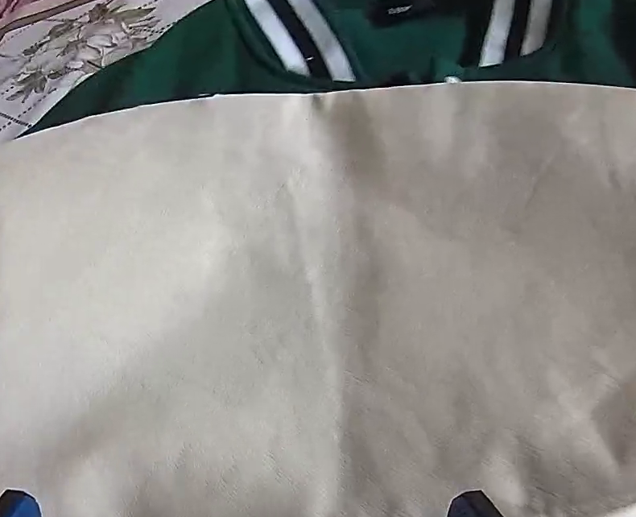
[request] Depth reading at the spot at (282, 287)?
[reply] around 18.5 centimetres
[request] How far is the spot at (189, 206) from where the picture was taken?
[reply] around 20.6 centimetres
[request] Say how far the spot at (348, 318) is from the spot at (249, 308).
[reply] around 3.6 centimetres
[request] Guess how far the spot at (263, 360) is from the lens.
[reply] around 17.0 centimetres
